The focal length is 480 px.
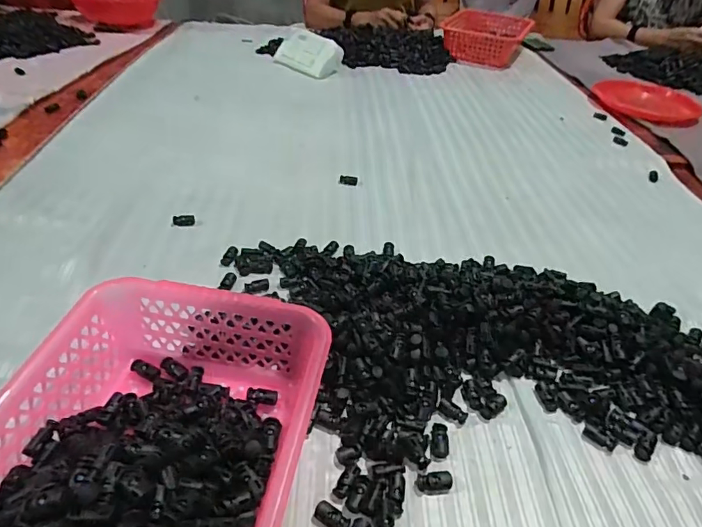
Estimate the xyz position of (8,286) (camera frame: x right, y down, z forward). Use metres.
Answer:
(-0.373, 0.025, 0.524)

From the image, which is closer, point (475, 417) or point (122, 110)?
point (475, 417)

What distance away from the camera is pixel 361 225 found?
0.644 meters

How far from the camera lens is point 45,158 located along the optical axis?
761mm

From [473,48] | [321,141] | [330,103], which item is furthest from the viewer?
[473,48]

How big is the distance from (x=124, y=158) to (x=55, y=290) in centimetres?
29.6

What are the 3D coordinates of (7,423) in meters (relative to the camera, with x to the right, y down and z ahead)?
(-0.239, 0.112, 0.335)

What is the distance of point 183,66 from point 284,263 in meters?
0.800

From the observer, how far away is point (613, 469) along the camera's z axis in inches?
15.68

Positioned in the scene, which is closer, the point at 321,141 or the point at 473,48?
the point at 321,141

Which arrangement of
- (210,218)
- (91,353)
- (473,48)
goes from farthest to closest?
(473,48) → (210,218) → (91,353)

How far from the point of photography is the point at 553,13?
2302 millimetres

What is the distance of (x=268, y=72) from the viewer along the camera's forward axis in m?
1.134

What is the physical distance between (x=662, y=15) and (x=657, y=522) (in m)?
1.711

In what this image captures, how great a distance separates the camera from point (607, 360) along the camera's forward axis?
18.43 inches

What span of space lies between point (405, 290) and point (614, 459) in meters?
0.237

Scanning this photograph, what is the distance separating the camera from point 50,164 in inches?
29.29

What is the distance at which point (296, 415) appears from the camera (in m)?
0.335

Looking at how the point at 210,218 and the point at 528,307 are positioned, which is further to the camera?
the point at 210,218

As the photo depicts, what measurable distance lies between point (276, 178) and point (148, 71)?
597mm

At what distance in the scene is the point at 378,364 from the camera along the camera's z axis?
438mm

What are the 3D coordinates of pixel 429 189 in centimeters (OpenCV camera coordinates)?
(11.9, -11.2, 72.6)

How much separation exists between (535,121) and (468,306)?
2.083 feet
